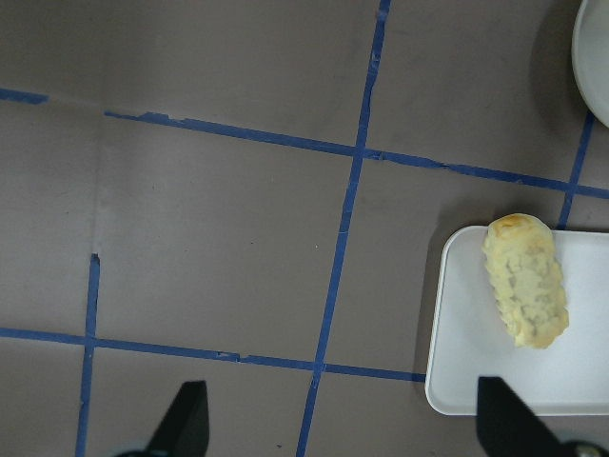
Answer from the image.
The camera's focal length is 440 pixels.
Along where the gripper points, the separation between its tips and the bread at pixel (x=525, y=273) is 28 centimetres.
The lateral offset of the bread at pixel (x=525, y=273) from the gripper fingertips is 20 centimetres right.
